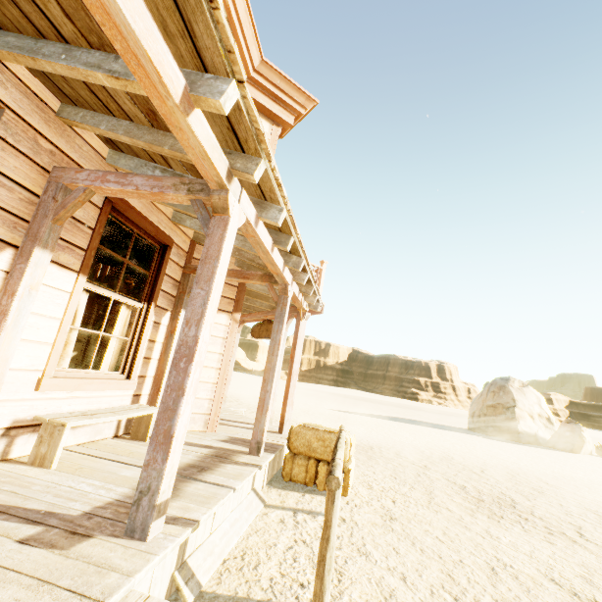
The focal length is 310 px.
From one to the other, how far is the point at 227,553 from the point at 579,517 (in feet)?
21.3

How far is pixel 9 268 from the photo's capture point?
2836mm

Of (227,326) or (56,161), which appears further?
(227,326)

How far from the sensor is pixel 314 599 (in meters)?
2.28

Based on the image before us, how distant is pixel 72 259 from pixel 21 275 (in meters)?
0.66

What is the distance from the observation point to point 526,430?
727 inches

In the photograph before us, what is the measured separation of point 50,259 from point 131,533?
8.21 ft

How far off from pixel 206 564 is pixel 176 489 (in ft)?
2.24

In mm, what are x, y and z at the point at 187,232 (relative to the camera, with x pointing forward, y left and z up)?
(5564, 2008, 1213)

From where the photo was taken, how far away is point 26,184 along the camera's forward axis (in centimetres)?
289

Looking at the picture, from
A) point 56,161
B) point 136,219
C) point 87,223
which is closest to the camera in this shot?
point 56,161

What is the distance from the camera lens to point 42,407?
3310 mm

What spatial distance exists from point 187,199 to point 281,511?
3.75m

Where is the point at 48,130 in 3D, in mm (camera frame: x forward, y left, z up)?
(3020, 2434, 1643)

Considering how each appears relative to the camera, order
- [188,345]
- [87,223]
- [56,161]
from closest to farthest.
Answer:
1. [188,345]
2. [56,161]
3. [87,223]

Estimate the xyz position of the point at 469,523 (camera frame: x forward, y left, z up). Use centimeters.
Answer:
(450, -240, -316)

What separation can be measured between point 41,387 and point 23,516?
144 centimetres

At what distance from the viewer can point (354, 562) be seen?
119 inches

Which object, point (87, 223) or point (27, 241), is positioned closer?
point (27, 241)

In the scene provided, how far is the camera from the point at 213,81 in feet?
6.16

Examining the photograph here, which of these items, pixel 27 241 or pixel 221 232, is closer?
pixel 221 232

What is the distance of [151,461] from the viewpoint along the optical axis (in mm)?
2192

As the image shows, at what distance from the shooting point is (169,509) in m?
2.55
